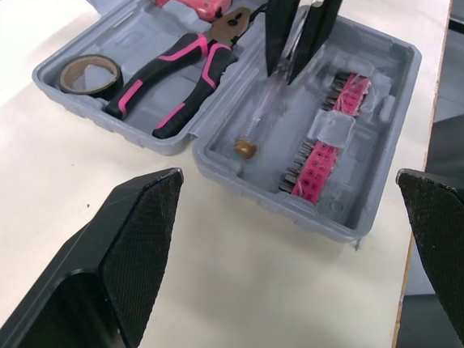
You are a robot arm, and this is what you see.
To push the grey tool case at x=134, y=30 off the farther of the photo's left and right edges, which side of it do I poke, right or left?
Left.
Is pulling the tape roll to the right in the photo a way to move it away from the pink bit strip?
No.
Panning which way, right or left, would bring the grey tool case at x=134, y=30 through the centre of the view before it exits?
Left.
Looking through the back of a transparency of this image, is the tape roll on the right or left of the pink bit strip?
Right.
